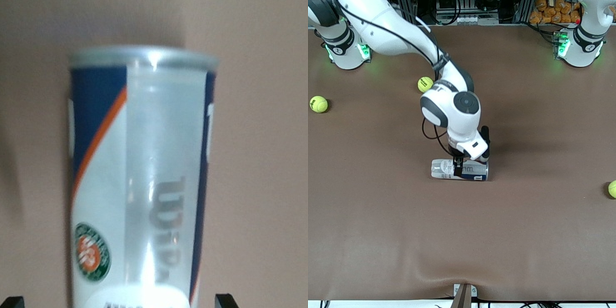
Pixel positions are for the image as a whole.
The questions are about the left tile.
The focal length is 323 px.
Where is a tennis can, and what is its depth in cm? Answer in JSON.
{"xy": [140, 199], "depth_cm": 14.3}
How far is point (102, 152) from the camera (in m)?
0.142
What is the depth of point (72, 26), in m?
0.193
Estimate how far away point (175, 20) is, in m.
0.202
